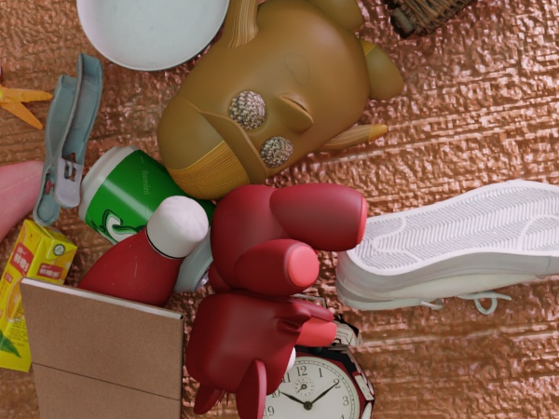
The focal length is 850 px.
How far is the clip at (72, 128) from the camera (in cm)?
78.8
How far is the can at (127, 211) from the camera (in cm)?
79.6
